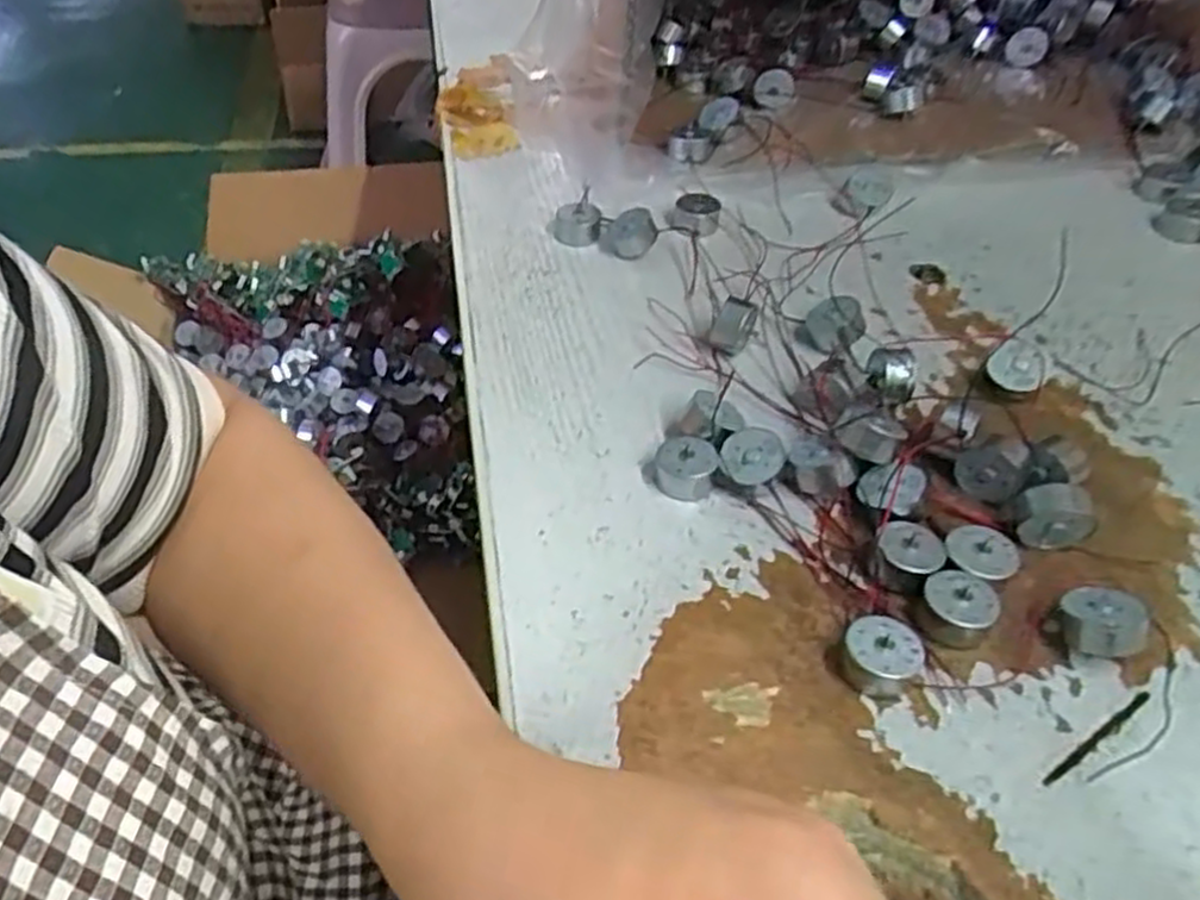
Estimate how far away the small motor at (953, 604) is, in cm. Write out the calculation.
Edge pixels: (915, 608), (1001, 608)
True size ≈ 2.9 cm
Size in pixels = 1001 − 915 = 86 px
Focal length ≈ 880 px
Depth = focal length × true size ÷ size in pixels = 880 × 2.9 ÷ 86 = 29.7 cm
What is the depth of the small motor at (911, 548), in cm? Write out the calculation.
Edge pixels: (875, 547), (945, 547)
True size ≈ 2.5 cm
Size in pixels = 945 − 875 = 70 px
Depth = focal length × true size ÷ size in pixels = 880 × 2.5 ÷ 70 = 31.4 cm
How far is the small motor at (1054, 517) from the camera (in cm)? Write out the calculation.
Edge pixels: (1011, 515), (1095, 515)
True size ≈ 3.0 cm
Size in pixels = 1095 − 1011 = 84 px
Depth = focal length × true size ÷ size in pixels = 880 × 3.0 ÷ 84 = 31.4 cm
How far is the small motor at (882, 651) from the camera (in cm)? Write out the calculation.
Edge pixels: (839, 656), (925, 656)
True size ≈ 2.8 cm
Size in pixels = 925 − 839 = 86 px
Depth = focal length × true size ÷ size in pixels = 880 × 2.8 ÷ 86 = 28.7 cm
